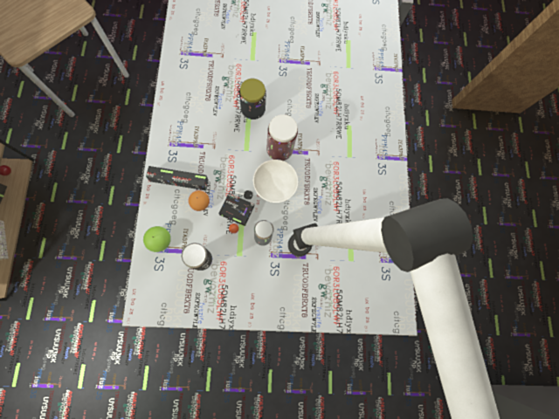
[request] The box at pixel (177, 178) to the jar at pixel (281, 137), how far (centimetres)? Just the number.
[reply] 33.1
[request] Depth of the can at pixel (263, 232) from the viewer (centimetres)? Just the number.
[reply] 88.7
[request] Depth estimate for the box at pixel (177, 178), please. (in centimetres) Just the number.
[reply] 99.5
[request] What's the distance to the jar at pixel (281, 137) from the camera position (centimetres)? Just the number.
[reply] 93.5
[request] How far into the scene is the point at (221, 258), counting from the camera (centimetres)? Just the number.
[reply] 99.5
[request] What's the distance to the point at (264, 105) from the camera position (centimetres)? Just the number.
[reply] 105.6
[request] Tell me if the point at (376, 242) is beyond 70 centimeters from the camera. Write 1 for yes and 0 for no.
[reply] 0
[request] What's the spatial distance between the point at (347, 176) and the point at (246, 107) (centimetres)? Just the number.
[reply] 38.4
